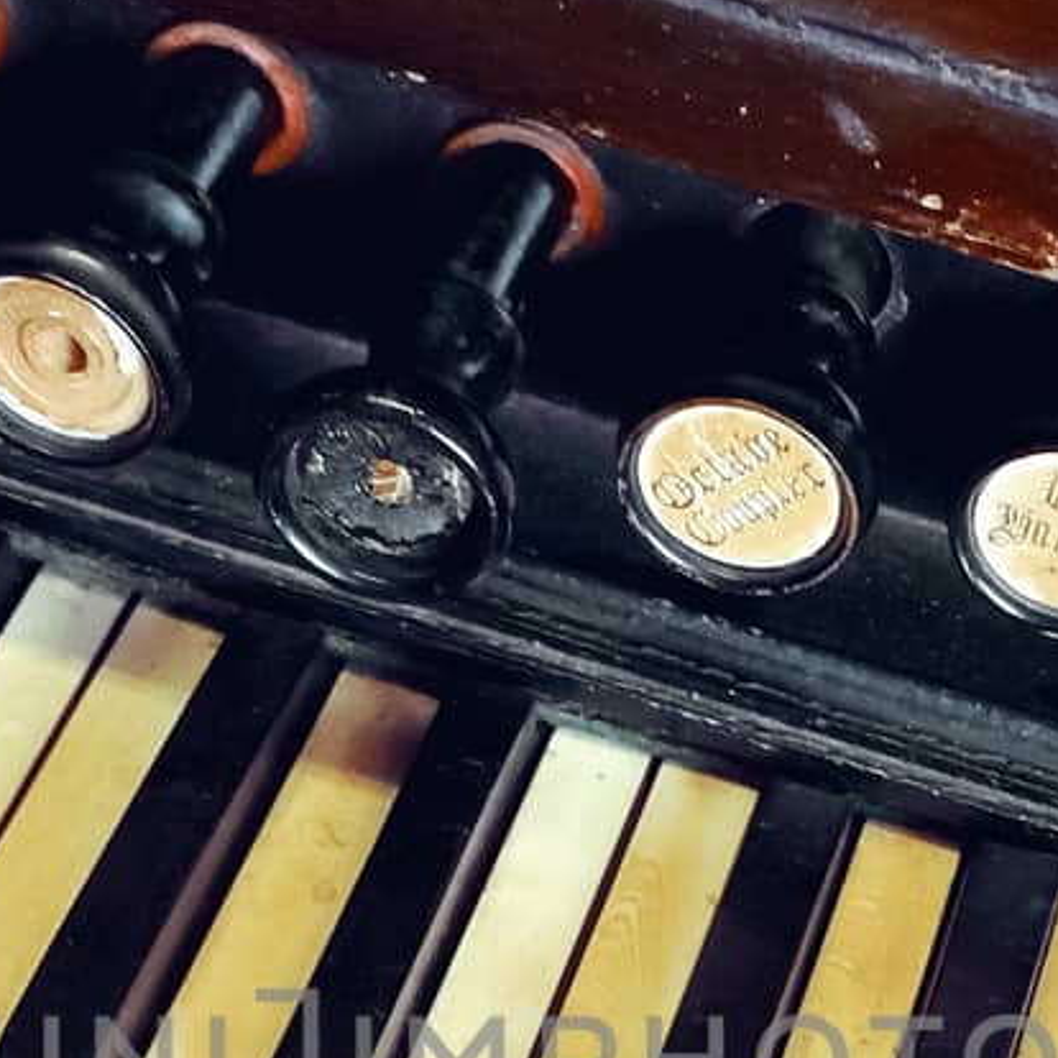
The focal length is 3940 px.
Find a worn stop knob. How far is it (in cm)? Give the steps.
Position in the image: (435, 379)
Edges: (346, 578), (545, 129)
Apparent size = √((545 − 346)² + (578 − 129)²) = 491 px
True size ≈ 5.4 cm
Depth = focal length × true size / apparent size = 3940 × 5.4 / 491 = 43.3 cm
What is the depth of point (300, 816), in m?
0.507
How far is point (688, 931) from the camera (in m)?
0.501
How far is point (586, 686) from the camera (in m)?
0.509
